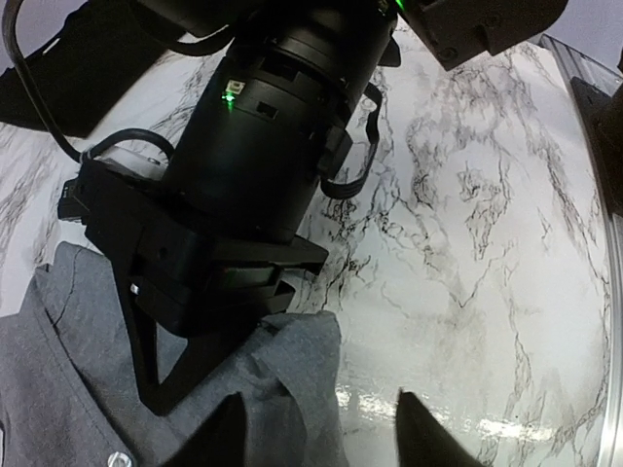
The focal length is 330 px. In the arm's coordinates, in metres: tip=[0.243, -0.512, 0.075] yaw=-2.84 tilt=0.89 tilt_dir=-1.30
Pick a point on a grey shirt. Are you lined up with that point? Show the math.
Grey shirt: pixel (72, 411)
Spot straight below the gripper: (316, 404)
Error right in the image ≈ -0.142 m
Error up in the image ≈ -0.021 m
Image right, in the arm's axes = (cos(yaw), sin(yaw)) = (cos(-2.84), sin(-2.84)) = (-0.955, -0.297)
Image up, in the arm's axes = (-sin(yaw), cos(yaw)) = (0.297, -0.955)
Move = error right · image right + error up · image up = -0.142 · (-0.955, -0.297) + (-0.021) · (0.297, -0.955) = (0.129, 0.062) m
Goal = tip + move = (0.243, -0.512) + (0.129, 0.062) = (0.372, -0.450) m
Distance to move = √(0.129² + 0.062²) = 0.143 m
Lined up (within 0.02 m)? 0.143 ≥ 0.02, so no
